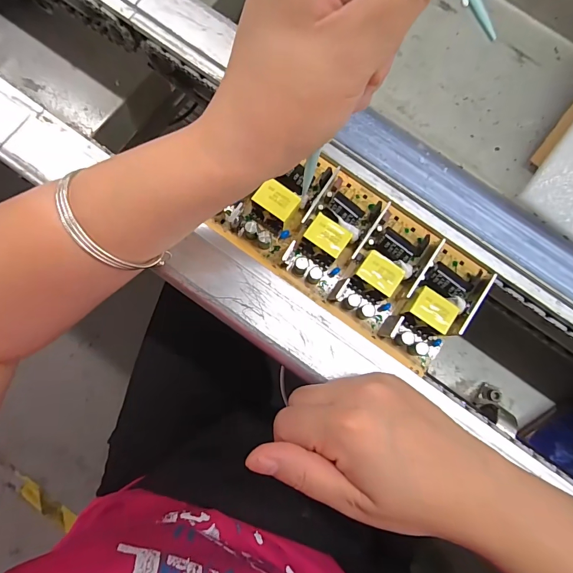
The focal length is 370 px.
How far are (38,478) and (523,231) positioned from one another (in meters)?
1.162

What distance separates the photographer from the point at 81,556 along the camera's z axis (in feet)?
0.746

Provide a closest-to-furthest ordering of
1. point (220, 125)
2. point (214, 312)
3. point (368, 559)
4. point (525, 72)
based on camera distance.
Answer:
1. point (220, 125)
2. point (214, 312)
3. point (525, 72)
4. point (368, 559)

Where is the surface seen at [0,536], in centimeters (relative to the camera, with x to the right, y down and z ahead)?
(-67.9, 59.4, 88.5)

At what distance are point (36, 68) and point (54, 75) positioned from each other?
0.072ft

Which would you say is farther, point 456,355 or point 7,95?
point 456,355

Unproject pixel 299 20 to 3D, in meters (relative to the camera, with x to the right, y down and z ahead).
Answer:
(0.005, -0.098, 0.137)

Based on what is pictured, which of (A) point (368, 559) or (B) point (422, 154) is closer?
(B) point (422, 154)

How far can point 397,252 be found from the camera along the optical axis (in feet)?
0.855

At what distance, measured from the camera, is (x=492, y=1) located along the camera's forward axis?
303 mm

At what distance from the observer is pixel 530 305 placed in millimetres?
281

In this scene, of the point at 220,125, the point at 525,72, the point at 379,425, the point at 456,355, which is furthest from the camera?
the point at 456,355

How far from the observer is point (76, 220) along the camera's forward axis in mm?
189

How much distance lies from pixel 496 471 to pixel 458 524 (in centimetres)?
3.5

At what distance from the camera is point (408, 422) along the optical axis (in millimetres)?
193

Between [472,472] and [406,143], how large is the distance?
0.223 metres

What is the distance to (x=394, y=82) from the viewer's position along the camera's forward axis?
0.945 feet

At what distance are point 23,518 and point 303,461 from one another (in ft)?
3.592

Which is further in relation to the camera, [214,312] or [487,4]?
[487,4]

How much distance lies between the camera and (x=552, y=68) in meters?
0.298

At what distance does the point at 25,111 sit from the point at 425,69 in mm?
305

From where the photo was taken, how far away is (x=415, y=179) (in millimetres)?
277

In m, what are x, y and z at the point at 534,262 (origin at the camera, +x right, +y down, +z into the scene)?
(0.182, -0.018, 0.272)
